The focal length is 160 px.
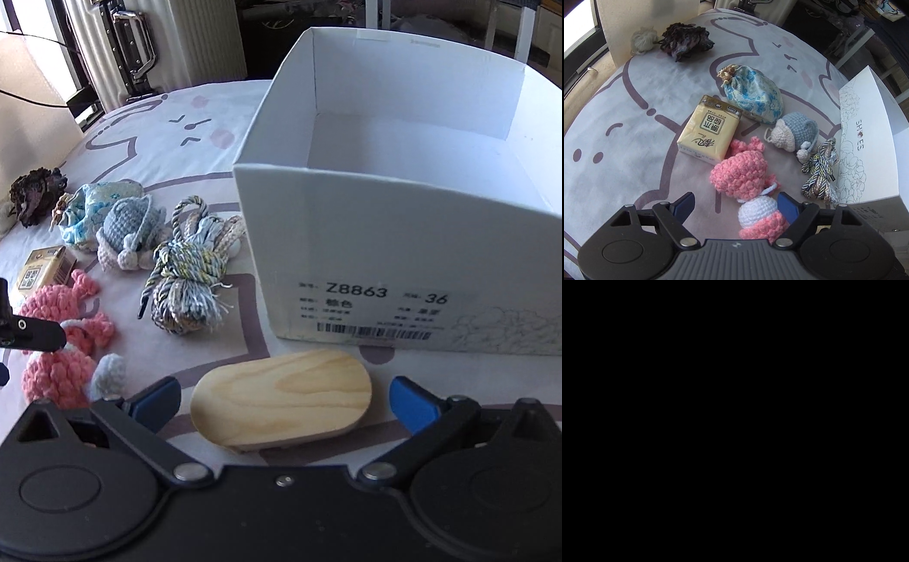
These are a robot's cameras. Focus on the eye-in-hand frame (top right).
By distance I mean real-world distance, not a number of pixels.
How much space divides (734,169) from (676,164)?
0.235ft

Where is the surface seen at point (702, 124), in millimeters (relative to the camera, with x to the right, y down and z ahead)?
(-38, -17, 174)

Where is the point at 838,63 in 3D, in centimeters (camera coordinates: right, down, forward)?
(46.8, -36.7, 57.1)

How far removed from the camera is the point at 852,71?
793 millimetres

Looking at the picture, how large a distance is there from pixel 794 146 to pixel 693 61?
21.0 centimetres

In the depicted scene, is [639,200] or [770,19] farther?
[770,19]

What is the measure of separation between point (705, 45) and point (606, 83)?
189 mm

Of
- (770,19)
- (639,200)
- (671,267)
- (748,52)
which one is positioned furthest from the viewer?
(770,19)

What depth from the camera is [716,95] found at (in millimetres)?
224

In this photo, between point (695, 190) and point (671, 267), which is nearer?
point (671, 267)

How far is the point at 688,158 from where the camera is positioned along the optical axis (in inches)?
7.06

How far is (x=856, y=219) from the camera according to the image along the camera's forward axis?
0.212ft

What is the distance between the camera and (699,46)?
0.802 feet

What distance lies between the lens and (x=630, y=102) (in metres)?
0.190

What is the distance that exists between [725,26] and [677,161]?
339mm

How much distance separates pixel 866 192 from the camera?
0.153 m

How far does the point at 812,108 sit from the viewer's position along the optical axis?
27.3 cm

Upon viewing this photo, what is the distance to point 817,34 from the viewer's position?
2.006ft

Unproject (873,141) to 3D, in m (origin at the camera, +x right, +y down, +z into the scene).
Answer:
(0.207, -0.004, 0.177)

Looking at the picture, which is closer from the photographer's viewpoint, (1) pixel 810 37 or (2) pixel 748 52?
(2) pixel 748 52

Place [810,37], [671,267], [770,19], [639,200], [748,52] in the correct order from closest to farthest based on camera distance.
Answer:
1. [671,267]
2. [639,200]
3. [748,52]
4. [770,19]
5. [810,37]

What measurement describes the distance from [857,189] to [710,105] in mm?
231

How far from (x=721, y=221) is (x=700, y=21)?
1.387ft
